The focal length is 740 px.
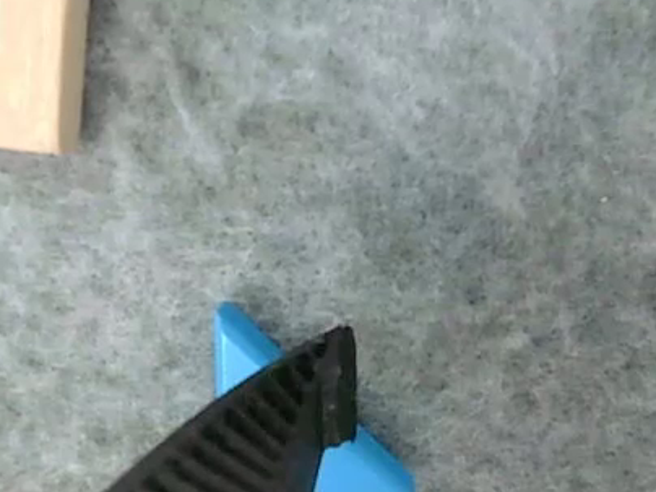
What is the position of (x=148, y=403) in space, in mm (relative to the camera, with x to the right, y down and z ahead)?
(-33, 29, 142)

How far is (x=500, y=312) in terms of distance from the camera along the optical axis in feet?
0.441

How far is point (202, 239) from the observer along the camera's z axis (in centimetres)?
13.4

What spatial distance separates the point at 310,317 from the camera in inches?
5.38

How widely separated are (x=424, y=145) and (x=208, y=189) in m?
0.039

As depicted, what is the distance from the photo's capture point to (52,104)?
0.120 metres

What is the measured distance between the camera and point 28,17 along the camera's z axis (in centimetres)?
11.8

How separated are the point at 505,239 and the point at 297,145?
4.1 centimetres

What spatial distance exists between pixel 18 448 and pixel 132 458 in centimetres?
2.2

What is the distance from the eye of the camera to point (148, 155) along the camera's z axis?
0.431 ft

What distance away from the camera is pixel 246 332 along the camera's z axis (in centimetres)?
13.2

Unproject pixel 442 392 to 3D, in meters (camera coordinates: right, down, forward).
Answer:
(0.022, 0.028, 0.139)

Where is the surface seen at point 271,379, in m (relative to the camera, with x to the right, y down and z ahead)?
(-0.008, 0.019, 0.108)

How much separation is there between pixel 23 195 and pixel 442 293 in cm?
7.6

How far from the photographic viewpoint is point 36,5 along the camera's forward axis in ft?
0.385

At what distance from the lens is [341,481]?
134 millimetres

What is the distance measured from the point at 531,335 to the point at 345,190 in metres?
0.044

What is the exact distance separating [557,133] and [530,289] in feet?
0.094
